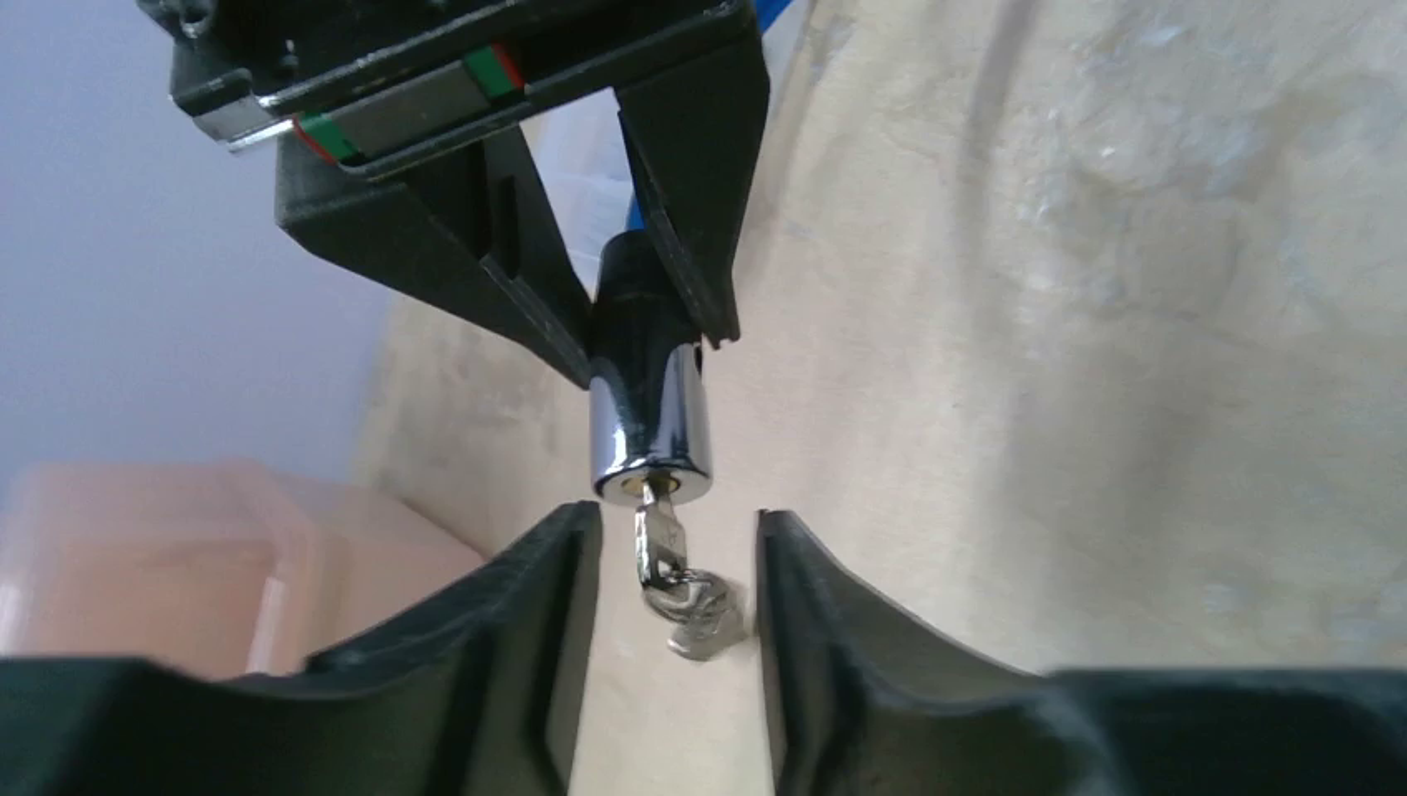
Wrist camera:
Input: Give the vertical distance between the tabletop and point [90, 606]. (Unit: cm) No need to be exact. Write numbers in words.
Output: nineteen centimetres
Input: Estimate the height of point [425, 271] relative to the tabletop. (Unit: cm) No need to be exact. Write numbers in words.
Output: seventeen centimetres
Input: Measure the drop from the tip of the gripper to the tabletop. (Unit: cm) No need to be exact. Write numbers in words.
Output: twelve centimetres
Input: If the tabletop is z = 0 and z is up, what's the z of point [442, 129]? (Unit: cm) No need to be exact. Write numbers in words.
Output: eighteen centimetres
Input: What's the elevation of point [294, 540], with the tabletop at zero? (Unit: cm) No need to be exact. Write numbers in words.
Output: twelve centimetres
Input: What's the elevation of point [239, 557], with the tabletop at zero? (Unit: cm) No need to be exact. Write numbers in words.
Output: fourteen centimetres
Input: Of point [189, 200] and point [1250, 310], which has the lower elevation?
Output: point [1250, 310]
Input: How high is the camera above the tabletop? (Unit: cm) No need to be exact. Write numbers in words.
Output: twenty-two centimetres
